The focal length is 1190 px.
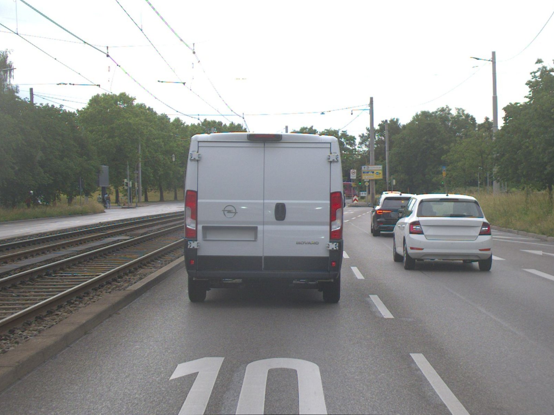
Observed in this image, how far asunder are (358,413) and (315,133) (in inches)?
258

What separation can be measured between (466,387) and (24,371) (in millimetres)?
3419

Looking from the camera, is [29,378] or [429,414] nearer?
[429,414]

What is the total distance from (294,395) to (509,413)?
1614mm

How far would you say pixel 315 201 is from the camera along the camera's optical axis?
563 inches

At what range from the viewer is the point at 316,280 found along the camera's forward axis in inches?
561

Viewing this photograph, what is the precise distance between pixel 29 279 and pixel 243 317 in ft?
22.3

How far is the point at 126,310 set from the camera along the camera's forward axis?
14307 mm

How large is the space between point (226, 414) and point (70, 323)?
503 cm

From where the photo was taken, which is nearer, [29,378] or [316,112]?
[29,378]

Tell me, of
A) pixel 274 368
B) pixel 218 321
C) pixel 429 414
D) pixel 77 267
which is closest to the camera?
pixel 429 414

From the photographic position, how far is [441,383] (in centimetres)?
932

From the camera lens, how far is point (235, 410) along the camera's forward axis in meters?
8.10

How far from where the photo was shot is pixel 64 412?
26.4ft

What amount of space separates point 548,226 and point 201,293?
27154mm

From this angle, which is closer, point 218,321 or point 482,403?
point 482,403

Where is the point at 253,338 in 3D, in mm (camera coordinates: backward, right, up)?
(-12042, -241, -1318)

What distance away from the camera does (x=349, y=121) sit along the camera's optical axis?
14154 mm

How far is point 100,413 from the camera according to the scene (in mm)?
8051

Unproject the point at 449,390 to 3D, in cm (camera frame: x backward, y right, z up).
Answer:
(-894, 130, -137)

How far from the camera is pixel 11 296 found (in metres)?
17.1

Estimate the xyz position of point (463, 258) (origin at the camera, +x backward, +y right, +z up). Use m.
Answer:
(-21.48, 3.38, -0.92)

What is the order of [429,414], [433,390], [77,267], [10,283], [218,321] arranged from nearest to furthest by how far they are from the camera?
1. [429,414]
2. [433,390]
3. [218,321]
4. [10,283]
5. [77,267]
